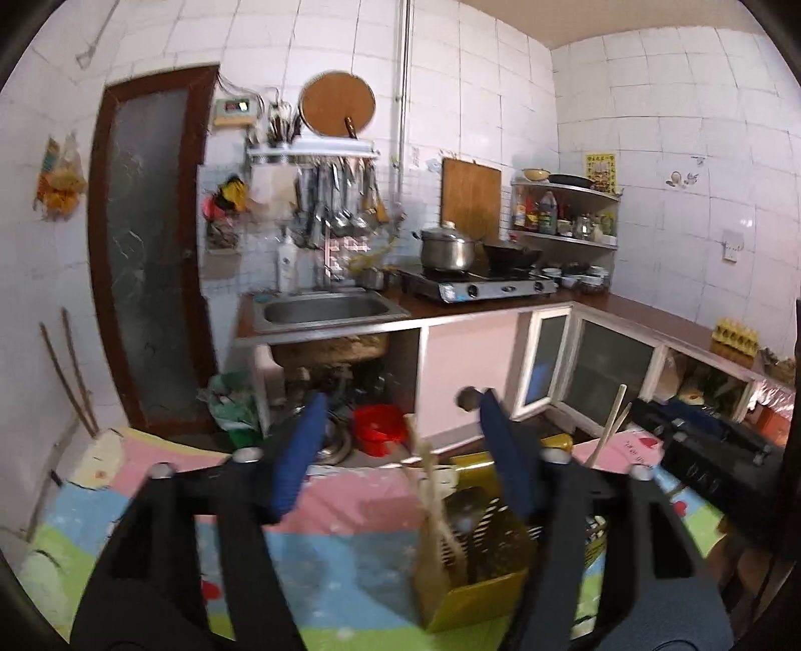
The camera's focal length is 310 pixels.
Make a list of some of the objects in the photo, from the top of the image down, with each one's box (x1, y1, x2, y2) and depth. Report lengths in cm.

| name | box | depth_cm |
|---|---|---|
| round wooden cutting board | [299, 71, 375, 137] | 116.0 |
| rectangular wooden cutting board | [441, 158, 501, 239] | 164.5 |
| silver cooking pot | [413, 221, 475, 272] | 124.7 |
| white plastic bottle | [276, 227, 298, 293] | 126.7 |
| black wok | [482, 241, 543, 273] | 143.5 |
| gas stove | [399, 266, 557, 303] | 121.7 |
| stainless steel sink | [253, 289, 410, 333] | 103.5 |
| green trash bin | [198, 372, 263, 449] | 115.3 |
| red plastic basin | [353, 405, 408, 457] | 124.8 |
| black ladle | [445, 486, 490, 584] | 19.4 |

